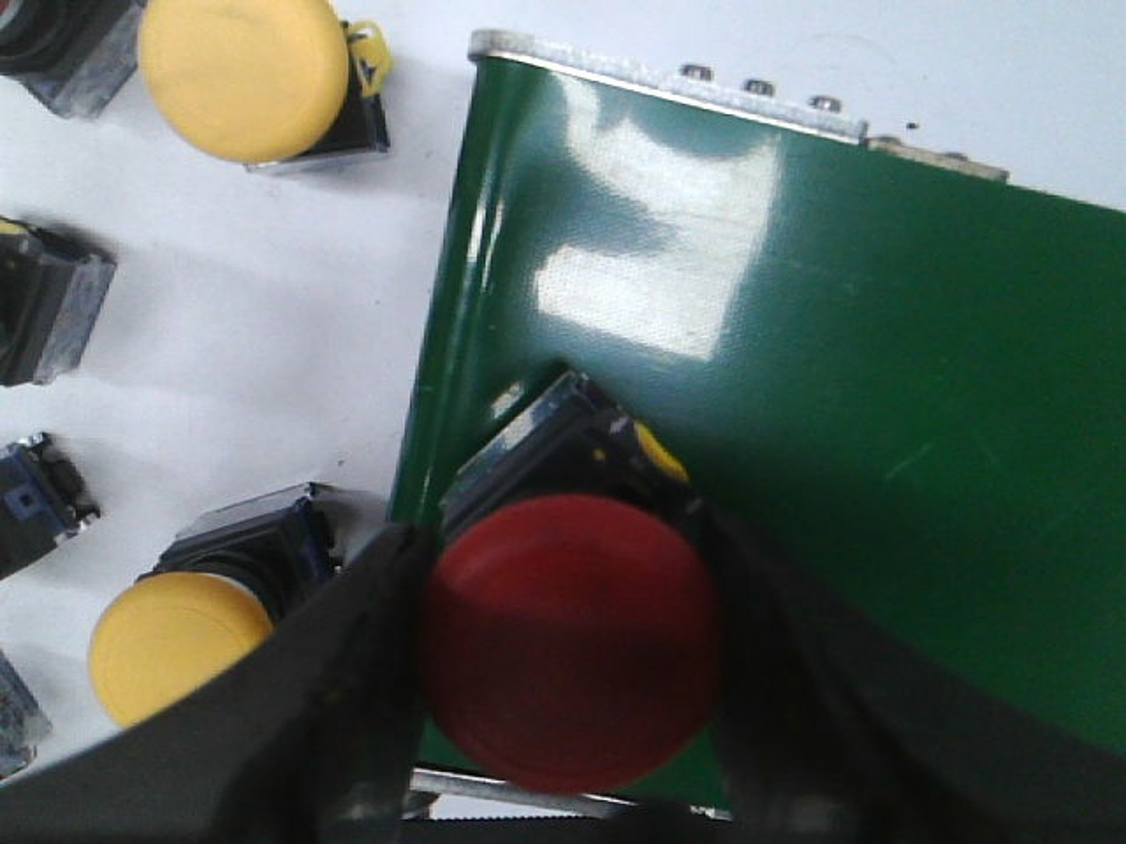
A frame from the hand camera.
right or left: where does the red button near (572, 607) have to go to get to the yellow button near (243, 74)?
left

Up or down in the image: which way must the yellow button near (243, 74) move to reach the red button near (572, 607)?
down

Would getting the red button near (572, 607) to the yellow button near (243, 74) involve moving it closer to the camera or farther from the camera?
farther

